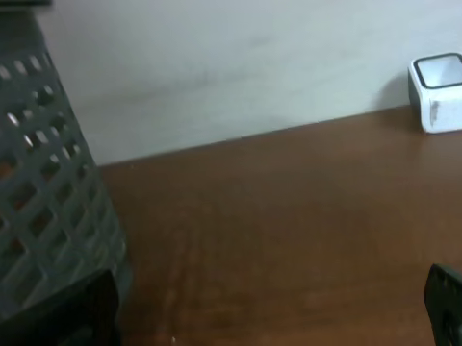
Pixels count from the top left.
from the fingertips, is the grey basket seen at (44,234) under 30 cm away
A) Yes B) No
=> A
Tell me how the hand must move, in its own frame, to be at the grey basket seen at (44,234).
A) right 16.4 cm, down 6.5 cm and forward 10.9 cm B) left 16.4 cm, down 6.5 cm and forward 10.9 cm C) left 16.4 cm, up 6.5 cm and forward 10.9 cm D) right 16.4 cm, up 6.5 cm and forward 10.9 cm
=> B
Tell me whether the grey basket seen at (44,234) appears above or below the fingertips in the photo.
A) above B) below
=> A
